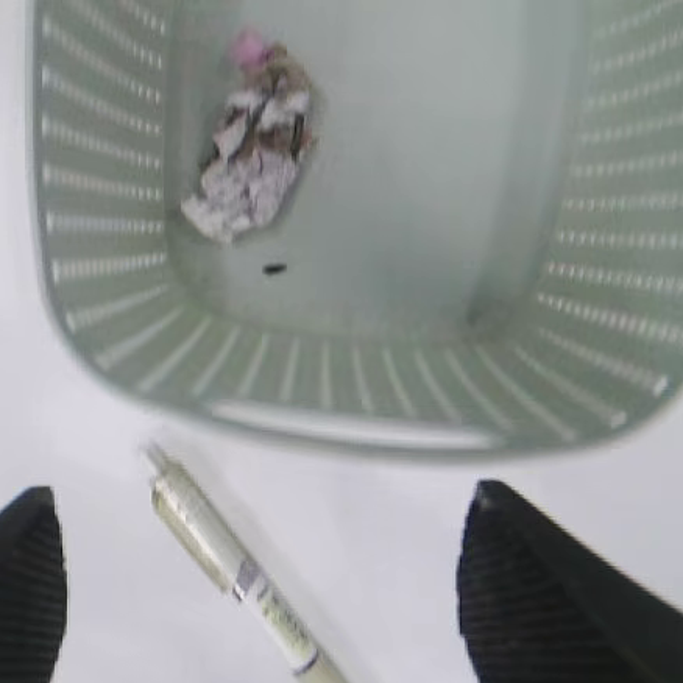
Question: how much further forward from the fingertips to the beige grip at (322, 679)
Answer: About 9.1 cm, forward only.

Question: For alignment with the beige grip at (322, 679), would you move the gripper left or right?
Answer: It's right for the beige grip at (322, 679).

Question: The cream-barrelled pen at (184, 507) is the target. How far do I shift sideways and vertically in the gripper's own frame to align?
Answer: Move the gripper 2.3 cm to the left and 8.3 cm down.

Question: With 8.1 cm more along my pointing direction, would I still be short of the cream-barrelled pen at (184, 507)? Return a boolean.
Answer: true

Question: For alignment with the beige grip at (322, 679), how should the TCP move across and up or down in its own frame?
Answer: Aligning the claw with the beige grip at (322, 679) in the tool frame takes 2.3 cm to the right and 13.8 cm down.

